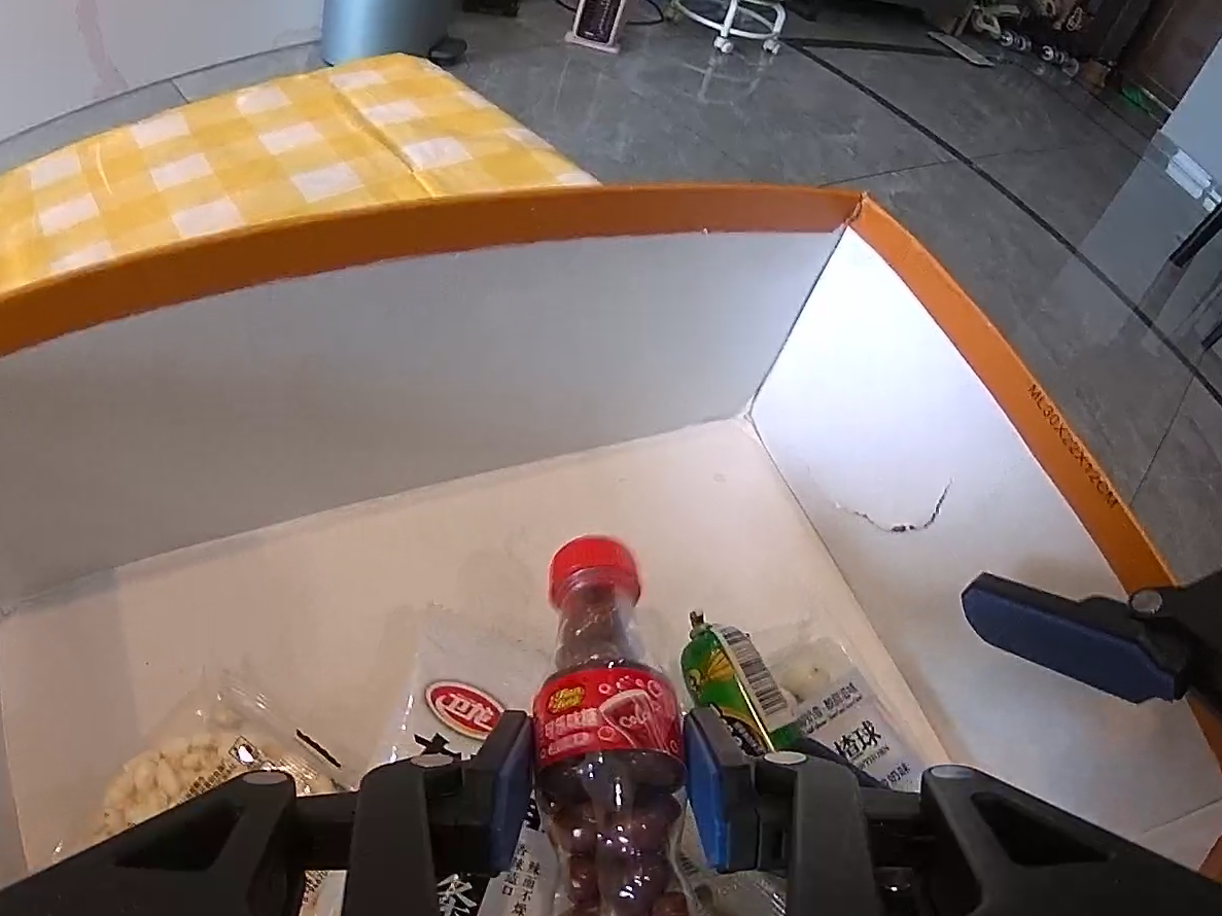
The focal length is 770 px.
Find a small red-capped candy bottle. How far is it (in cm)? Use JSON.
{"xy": [607, 734], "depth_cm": 13.1}
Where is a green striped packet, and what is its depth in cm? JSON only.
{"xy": [733, 681], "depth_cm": 19.7}
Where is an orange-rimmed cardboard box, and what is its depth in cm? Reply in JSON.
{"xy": [510, 207], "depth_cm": 16.4}
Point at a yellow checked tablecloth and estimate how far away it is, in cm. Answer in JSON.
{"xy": [253, 157], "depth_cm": 32.8}
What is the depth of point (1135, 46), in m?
3.324
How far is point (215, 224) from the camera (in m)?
0.296
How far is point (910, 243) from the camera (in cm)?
21.1
